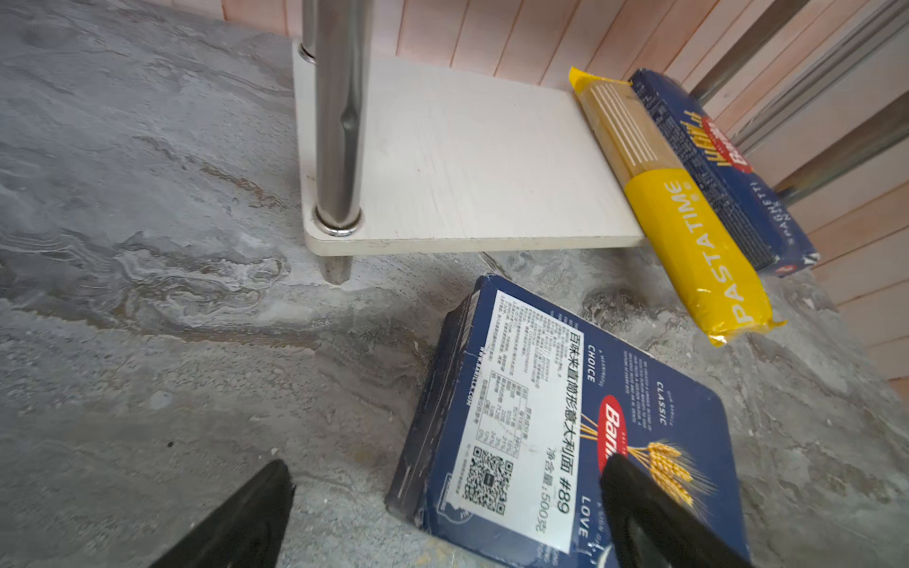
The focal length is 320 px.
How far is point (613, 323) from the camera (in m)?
0.327
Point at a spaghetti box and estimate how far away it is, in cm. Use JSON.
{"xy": [771, 239], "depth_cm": 29.6}
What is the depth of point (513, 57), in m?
0.465
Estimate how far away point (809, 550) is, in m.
0.280
